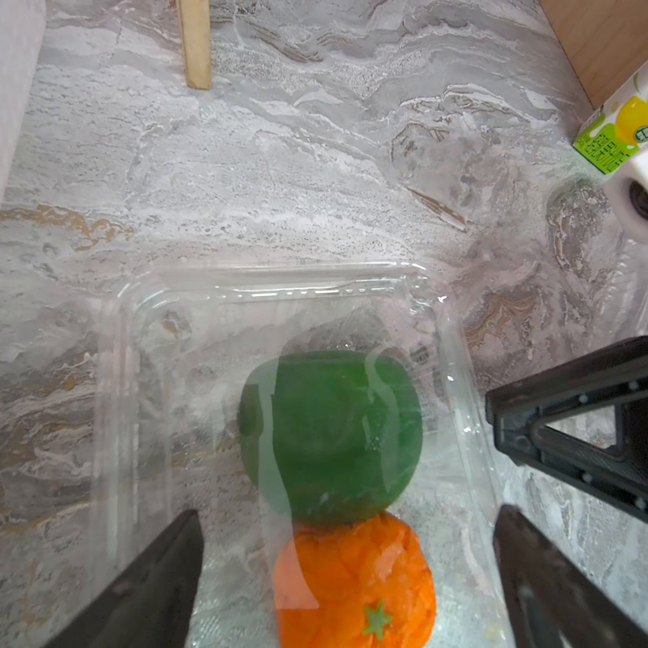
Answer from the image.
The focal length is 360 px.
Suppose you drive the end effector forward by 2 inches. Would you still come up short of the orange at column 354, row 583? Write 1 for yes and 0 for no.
0
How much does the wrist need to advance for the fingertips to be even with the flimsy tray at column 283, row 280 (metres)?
0.131
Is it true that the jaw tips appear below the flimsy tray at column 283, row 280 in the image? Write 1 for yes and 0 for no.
1
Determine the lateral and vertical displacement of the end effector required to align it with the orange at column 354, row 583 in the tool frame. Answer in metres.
right by 0.002 and down by 0.056
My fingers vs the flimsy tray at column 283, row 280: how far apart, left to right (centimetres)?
left by 3.7
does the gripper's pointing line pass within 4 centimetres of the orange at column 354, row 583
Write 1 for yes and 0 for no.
0
